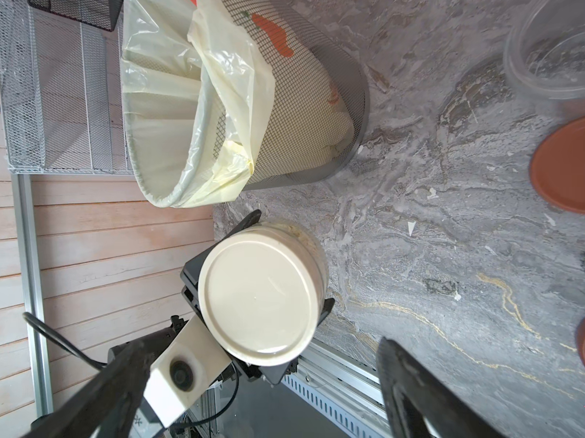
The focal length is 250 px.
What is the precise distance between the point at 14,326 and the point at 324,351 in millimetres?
667

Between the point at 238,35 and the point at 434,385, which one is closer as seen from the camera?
the point at 434,385

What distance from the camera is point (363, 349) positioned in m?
0.434

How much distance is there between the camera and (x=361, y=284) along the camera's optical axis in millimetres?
425

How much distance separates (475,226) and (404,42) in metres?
0.240

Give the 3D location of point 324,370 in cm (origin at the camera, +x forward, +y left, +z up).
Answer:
(49.9, -5.9, -28.1)

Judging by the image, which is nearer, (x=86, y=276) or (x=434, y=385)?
(x=434, y=385)

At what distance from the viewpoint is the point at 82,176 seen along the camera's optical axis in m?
0.550

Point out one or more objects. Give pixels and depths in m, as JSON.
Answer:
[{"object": "held jar", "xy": [259, 303], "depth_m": 0.149}]

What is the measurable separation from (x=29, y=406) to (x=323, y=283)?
78.7 centimetres

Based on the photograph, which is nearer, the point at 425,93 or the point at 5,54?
the point at 425,93

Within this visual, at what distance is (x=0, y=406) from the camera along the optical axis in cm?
45.9

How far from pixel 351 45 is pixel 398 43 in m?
0.073

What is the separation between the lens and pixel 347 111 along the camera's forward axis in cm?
36.1

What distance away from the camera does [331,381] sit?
0.488 meters

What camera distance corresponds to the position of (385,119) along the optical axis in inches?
14.60

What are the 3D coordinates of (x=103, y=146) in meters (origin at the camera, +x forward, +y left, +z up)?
(0.541, 0.457, 0.164)

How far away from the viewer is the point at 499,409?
0.322 metres
